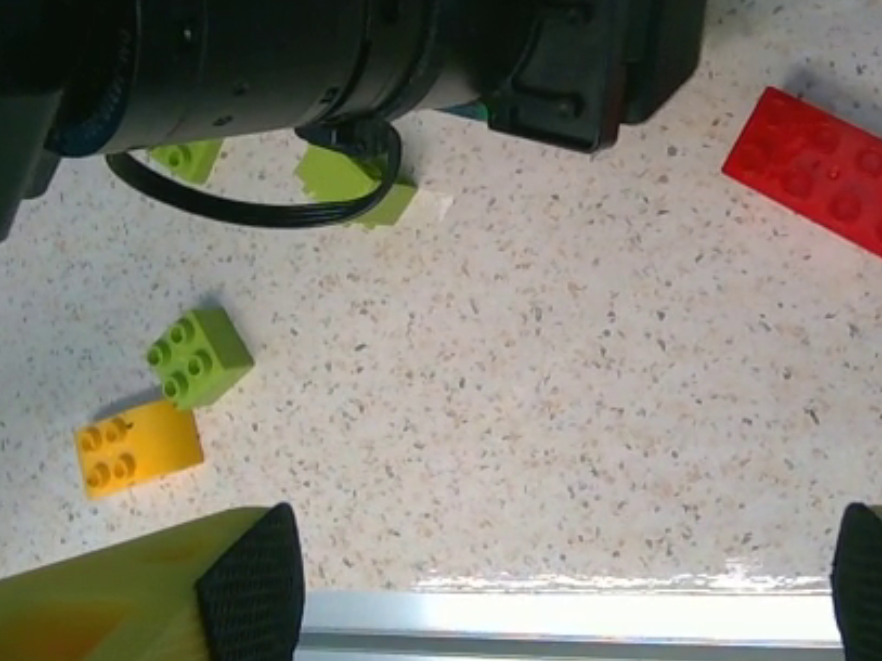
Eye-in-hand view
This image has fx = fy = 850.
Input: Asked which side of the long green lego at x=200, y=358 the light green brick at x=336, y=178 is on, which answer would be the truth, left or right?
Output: right
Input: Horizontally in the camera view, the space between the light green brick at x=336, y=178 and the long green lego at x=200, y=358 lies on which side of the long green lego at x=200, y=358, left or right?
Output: right
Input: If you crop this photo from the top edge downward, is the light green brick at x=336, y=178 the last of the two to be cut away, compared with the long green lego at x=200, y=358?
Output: no
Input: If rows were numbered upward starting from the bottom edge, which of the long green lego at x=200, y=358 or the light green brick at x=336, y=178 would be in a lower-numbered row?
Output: the long green lego
